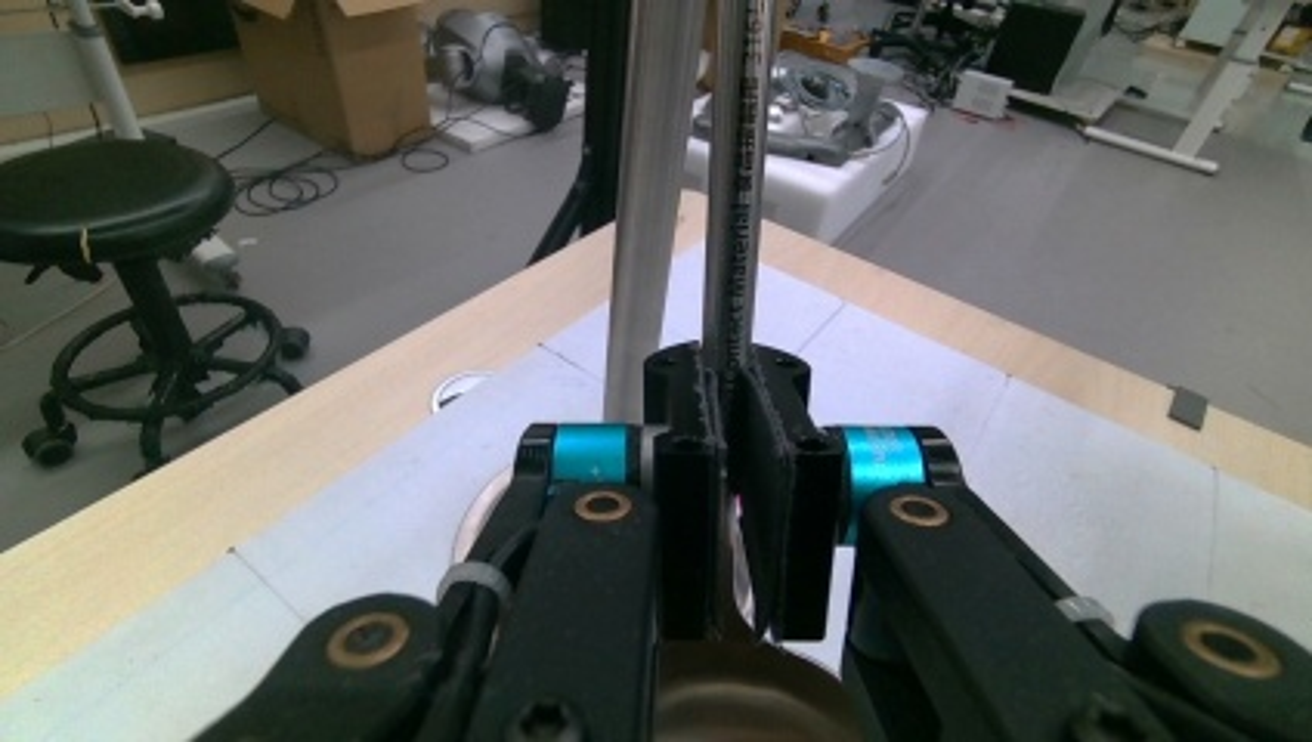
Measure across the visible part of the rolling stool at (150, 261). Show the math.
Actual span ≈ 42.2 cm
Opposite edges: (136, 139), (168, 415)
Span in the image = √((168 - 136)² + (415 - 139)²) = 278 px
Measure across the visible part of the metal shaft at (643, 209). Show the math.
Actual span ≈ 1.6 cm
Opposite edges: (621, 207), (676, 213)
Span in the image = √((676 - 621)² + (213 - 207)²) = 55 px
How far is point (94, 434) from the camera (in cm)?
113.0
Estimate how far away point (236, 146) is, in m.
1.989
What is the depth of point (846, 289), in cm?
54.5
